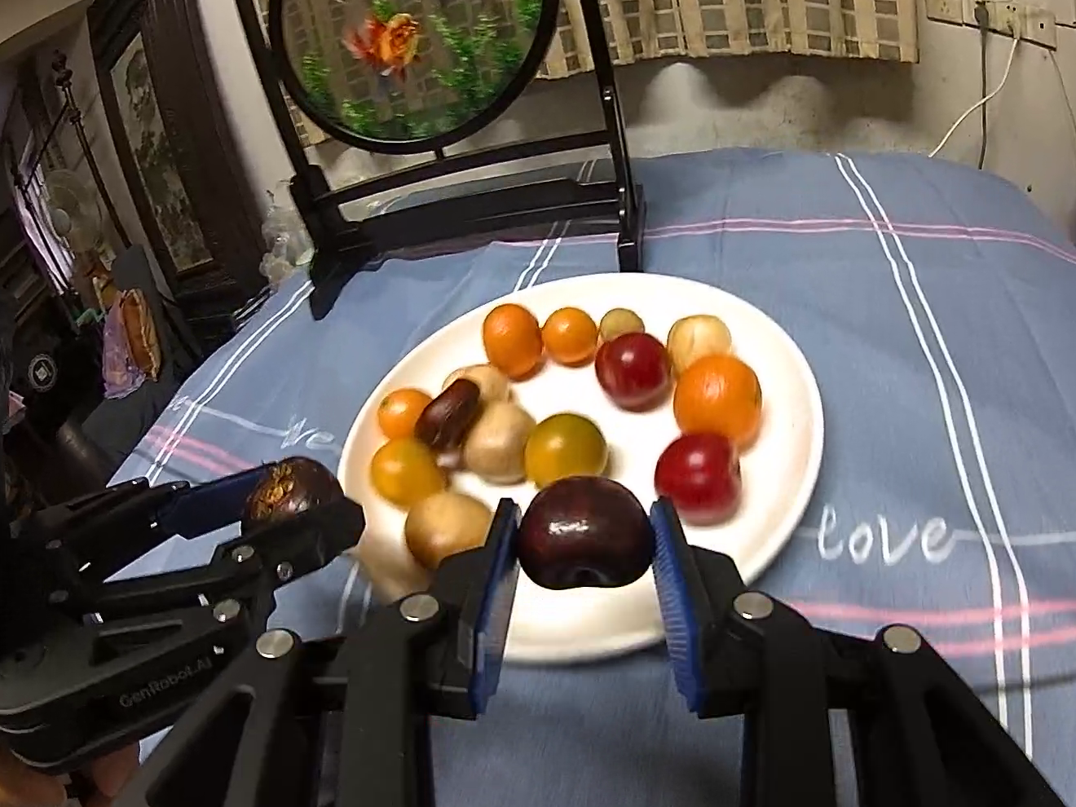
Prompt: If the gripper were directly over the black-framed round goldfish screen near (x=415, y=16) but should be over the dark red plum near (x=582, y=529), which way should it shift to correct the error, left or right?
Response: Right.

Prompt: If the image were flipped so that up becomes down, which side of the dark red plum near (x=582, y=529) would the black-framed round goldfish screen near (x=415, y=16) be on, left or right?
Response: Left.

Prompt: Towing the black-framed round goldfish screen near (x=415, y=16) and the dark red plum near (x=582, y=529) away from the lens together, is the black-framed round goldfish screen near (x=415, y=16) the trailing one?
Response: No.

